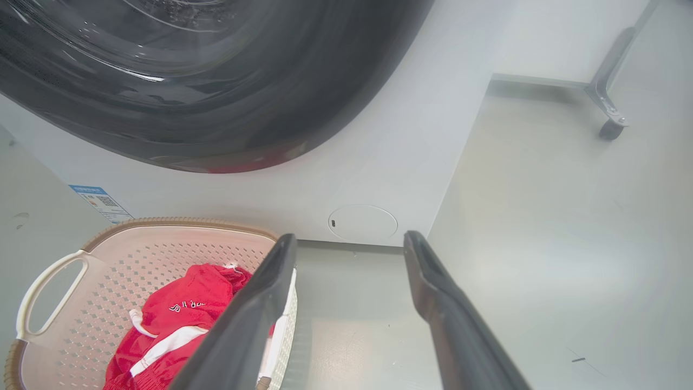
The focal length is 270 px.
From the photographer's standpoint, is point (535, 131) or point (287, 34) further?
point (535, 131)

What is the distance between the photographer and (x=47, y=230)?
48.8 cm

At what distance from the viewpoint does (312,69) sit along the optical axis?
0.658 feet

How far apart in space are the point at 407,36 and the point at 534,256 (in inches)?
16.46

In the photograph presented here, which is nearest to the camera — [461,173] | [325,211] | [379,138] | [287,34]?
[287,34]

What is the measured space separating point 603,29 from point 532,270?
687 mm

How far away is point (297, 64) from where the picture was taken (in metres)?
0.20

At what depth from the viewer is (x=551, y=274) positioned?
40.5 cm

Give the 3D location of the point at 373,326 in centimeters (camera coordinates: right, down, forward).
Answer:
(4.1, 16.6, 39.7)

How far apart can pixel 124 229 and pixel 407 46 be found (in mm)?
409

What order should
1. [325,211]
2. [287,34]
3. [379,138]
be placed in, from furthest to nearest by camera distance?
[325,211], [379,138], [287,34]

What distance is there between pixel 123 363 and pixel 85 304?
0.09 metres

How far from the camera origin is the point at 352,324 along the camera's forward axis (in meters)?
0.40

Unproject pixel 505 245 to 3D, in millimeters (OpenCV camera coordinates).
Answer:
(276, 50, 453)

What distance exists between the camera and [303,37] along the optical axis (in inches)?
7.42

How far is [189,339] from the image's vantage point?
30.5cm

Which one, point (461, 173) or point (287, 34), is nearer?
point (287, 34)

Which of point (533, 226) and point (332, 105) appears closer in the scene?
point (332, 105)

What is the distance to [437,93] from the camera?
225 millimetres

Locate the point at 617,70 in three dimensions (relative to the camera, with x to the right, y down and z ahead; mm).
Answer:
(724, -387, 662)

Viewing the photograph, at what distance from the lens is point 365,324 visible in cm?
40.0

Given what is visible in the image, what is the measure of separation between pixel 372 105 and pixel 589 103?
2.401 ft

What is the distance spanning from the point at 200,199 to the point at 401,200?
0.29 m
